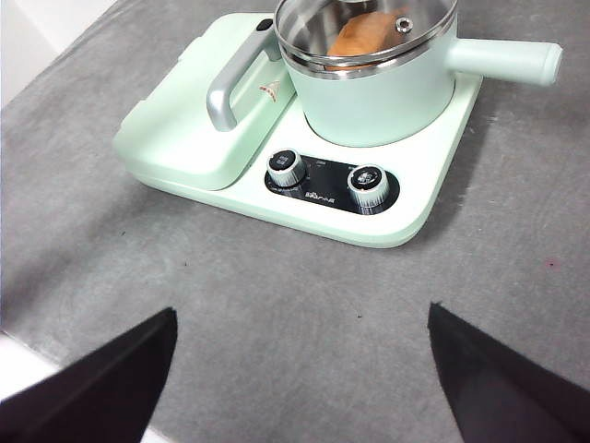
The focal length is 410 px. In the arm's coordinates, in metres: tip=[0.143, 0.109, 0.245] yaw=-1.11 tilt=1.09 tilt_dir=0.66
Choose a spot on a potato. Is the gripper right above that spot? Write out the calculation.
Potato: pixel (363, 34)
Where the gripper would land: below the picture
Offset right in the picture ≈ 0.024 m
Offset up in the picture ≈ 0.294 m
Picture right, in the arm's axes = (cos(yaw), sin(yaw)) = (cos(-1.11), sin(-1.11)) = (0.445, -0.896)
Picture up, in the arm's axes = (-sin(yaw), cos(yaw)) = (0.896, 0.445)
Move = offset right × picture right + offset up × picture up = 0.024 × (0.445, -0.896) + 0.294 × (0.896, 0.445) = (0.274, 0.109) m
Target = tip + move = (0.143, 0.109) + (0.274, 0.109) = (0.417, 0.218) m
Distance to move = √(0.274² + 0.109²) = 0.295 m
Lined up (within 0.02 m)? 0.295 ≥ 0.02, so no
